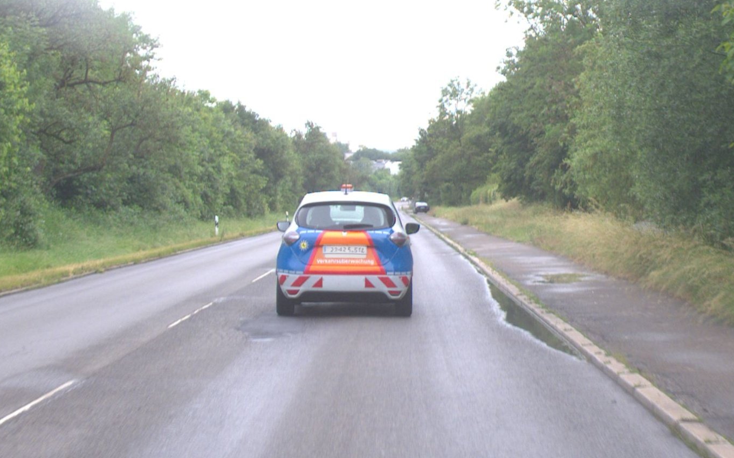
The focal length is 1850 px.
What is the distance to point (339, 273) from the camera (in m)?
21.9

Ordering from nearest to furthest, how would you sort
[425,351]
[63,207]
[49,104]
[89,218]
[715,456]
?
[715,456]
[425,351]
[49,104]
[89,218]
[63,207]

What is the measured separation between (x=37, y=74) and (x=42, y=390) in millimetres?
38095

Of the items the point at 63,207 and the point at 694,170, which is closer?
the point at 694,170

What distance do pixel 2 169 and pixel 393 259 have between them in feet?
88.0

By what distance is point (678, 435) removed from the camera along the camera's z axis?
11561 mm

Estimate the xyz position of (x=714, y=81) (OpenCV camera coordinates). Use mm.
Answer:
(4784, -2017, 25352)

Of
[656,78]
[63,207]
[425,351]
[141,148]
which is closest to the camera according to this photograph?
[425,351]

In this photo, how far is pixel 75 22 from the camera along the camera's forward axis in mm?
60068

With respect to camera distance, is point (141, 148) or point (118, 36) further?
point (141, 148)

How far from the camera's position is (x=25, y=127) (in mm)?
50289

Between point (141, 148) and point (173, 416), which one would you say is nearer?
point (173, 416)

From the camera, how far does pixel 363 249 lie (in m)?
22.0

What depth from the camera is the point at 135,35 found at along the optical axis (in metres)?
67.6

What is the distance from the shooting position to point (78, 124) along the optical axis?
6117 centimetres

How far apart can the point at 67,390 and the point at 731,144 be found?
15.6 meters

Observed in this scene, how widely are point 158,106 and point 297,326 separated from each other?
5087cm

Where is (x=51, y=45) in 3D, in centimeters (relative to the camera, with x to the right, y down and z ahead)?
(-951, -551, 5591)

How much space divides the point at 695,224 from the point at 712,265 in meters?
4.31

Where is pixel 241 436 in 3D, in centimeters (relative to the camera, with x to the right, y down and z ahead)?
(-76, 125, 1125)

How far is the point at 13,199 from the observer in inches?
2070

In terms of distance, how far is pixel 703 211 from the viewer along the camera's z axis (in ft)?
90.1

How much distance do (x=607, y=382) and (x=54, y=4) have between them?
46.0 m
